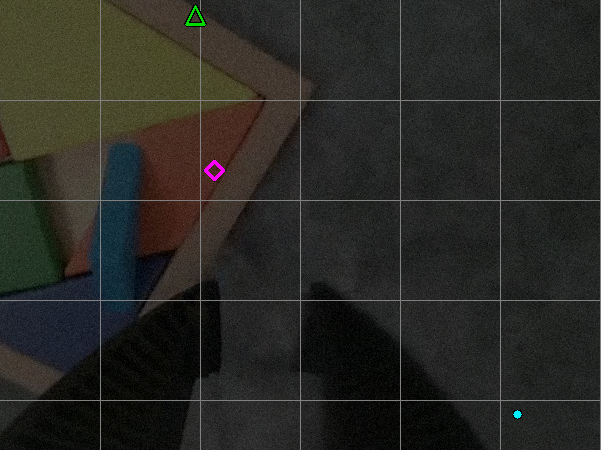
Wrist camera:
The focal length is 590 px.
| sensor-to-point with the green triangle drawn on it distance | 15cm |
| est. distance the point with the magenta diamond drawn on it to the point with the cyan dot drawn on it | 13cm |
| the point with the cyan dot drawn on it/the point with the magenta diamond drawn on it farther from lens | The point with the cyan dot drawn on it |
